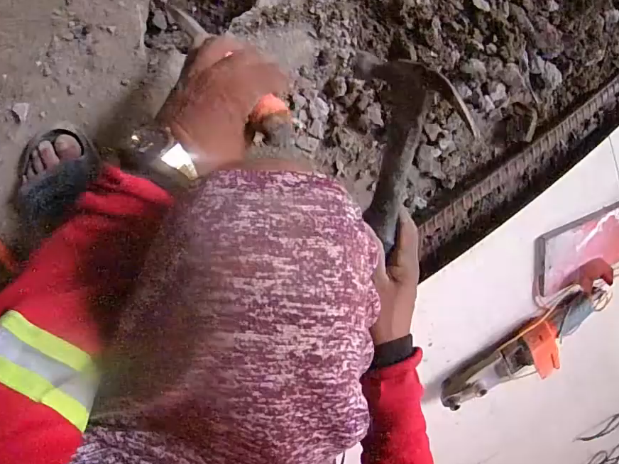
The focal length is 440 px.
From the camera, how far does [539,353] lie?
0.633 metres

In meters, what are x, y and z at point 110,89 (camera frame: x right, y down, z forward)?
(-0.229, -0.178, 0.468)

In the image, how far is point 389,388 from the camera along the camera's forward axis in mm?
387

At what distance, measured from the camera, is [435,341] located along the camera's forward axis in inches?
25.60

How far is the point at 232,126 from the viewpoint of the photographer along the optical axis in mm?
353

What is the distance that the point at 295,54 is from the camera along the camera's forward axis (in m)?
0.480

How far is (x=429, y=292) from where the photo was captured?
60.5 cm

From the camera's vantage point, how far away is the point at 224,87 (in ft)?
1.120

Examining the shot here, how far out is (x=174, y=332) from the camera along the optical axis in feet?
0.700

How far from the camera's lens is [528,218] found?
22.32 inches
